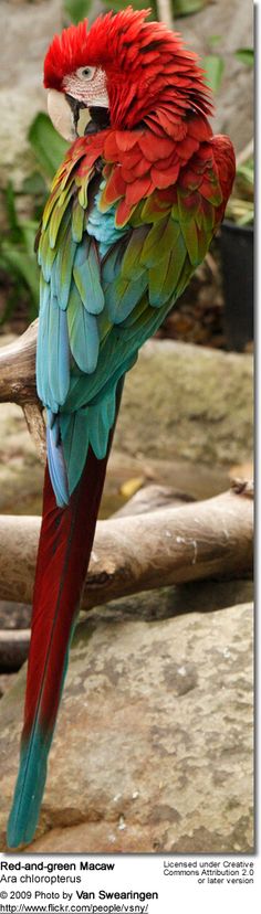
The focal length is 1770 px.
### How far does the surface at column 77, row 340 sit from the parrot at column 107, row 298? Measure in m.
approx. 0.06 metres

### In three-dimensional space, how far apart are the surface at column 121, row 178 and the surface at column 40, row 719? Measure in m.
approx. 0.56 metres

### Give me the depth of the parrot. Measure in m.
approx. 1.77 metres

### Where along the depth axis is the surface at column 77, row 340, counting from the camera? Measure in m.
approx. 1.75 metres

